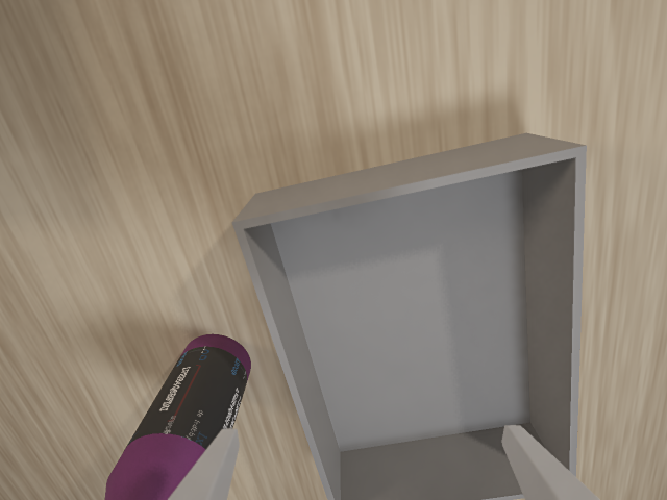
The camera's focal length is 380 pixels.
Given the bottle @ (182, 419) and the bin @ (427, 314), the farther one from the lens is the bin.
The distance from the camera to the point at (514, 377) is 0.29 m.
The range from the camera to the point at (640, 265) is 0.26 m.
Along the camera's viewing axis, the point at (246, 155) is 0.23 m out.
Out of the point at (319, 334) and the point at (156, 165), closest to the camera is the point at (156, 165).
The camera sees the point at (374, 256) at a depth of 0.25 m.
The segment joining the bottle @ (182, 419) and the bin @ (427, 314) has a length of 0.17 m.
